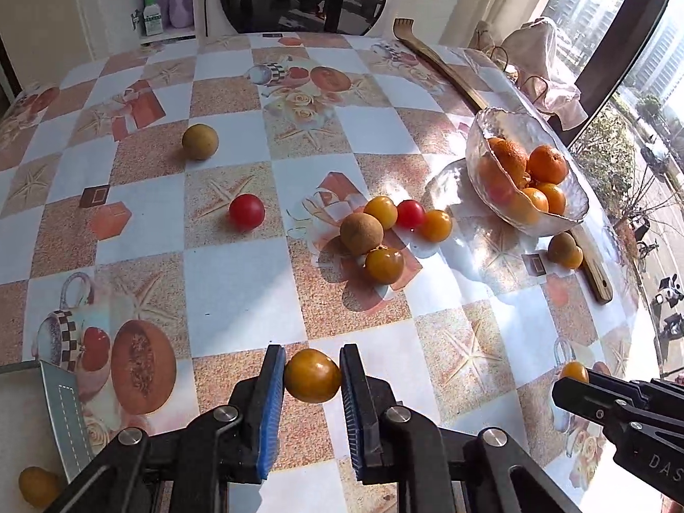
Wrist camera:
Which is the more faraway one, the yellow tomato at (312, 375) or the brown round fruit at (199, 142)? the brown round fruit
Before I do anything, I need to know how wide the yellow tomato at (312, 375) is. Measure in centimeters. 2.2 cm
